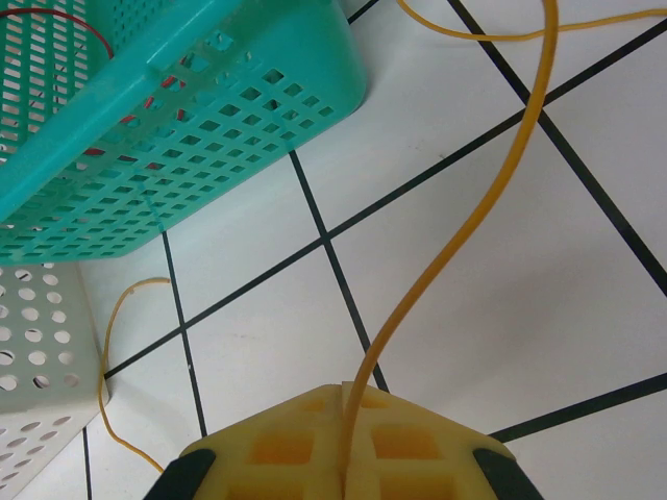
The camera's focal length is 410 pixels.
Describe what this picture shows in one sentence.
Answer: A yellow gripper is over a white tiled floor with dark grout lines, with an orange-yellow cord running from between its fingers and plastic baskets with holes on the left.
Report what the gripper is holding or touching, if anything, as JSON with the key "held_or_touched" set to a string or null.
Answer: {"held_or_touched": "orange-yellow cord"}
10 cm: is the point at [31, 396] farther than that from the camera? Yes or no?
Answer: Yes.
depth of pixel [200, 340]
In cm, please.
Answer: 22 cm.
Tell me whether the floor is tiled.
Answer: Yes, it's tiled.
